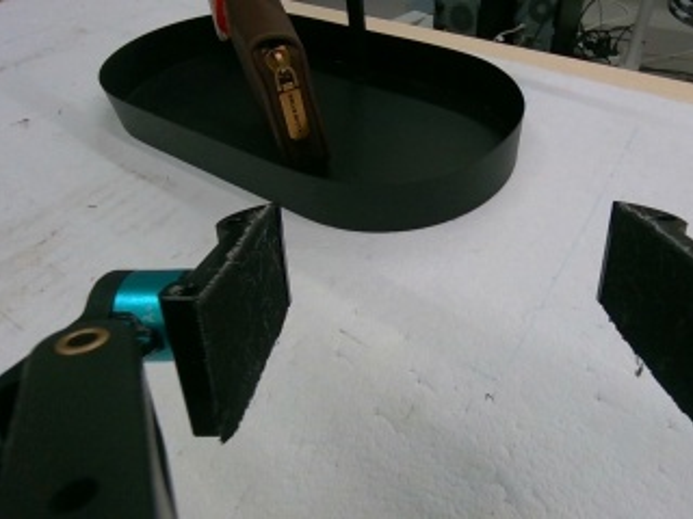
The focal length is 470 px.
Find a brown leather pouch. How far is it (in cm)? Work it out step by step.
Pixel: (263, 31)
Edges: (254, 92), (308, 70)
Apparent size = sqrt((308 - 254)^2 + (92 - 70)^2) = 58 px
True size ≈ 2.8 cm
Depth = focal length * true size / apparent size = 470 * 2.8 / 58 = 22.7 cm
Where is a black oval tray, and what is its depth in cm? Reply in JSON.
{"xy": [421, 104], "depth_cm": 31.6}
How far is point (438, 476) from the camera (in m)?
0.151
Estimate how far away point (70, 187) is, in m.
0.271
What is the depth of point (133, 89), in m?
0.344
